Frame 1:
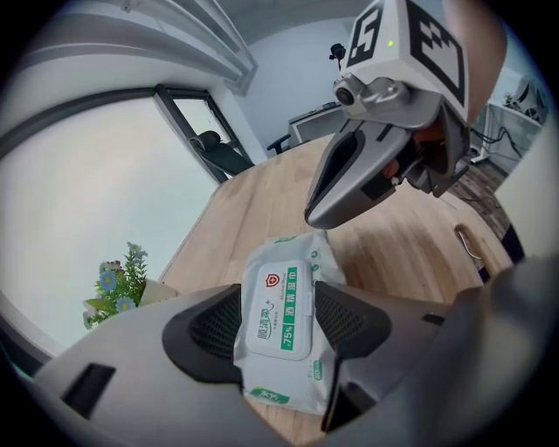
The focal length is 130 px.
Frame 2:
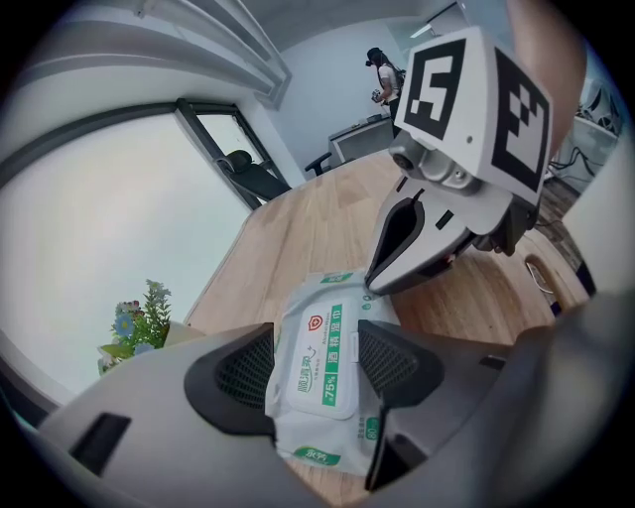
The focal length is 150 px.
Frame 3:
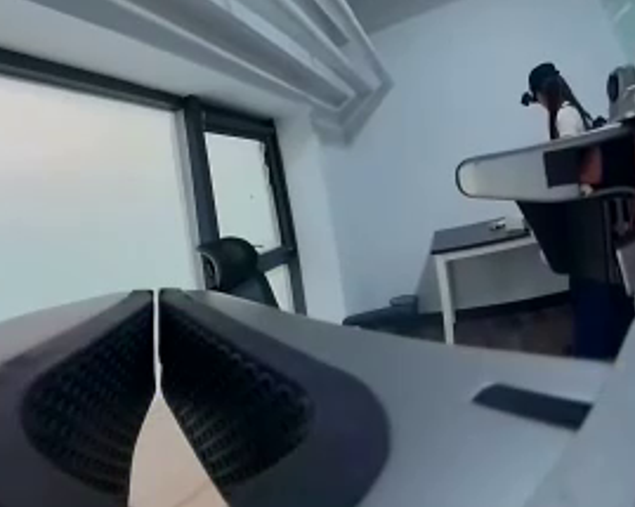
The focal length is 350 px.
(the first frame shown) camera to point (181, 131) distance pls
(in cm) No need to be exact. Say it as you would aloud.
eighty-six centimetres

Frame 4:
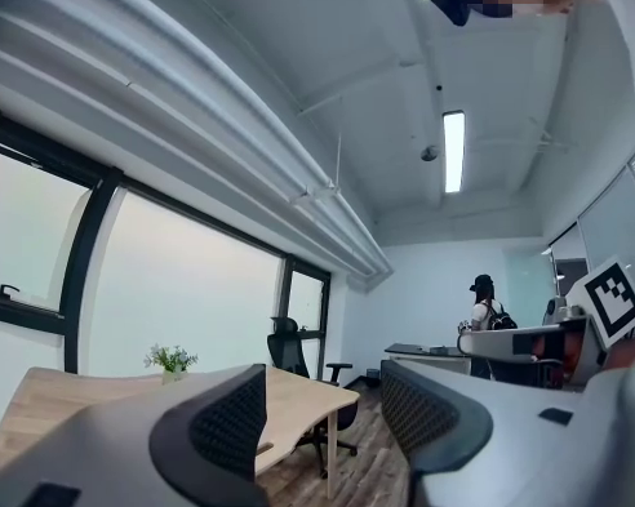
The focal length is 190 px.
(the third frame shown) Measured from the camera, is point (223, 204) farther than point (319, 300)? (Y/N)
N

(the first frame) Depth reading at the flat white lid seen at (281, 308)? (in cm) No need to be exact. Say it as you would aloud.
eleven centimetres

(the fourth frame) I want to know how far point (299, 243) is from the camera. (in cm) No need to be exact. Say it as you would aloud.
one hundred eighty-five centimetres

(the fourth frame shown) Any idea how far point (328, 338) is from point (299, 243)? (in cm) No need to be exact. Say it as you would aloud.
one hundred forty-nine centimetres

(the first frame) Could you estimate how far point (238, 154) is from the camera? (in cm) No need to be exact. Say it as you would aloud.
one hundred two centimetres

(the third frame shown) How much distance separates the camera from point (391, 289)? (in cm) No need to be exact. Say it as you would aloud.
three hundred thirty-five centimetres

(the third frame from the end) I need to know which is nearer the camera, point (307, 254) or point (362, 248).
point (362, 248)

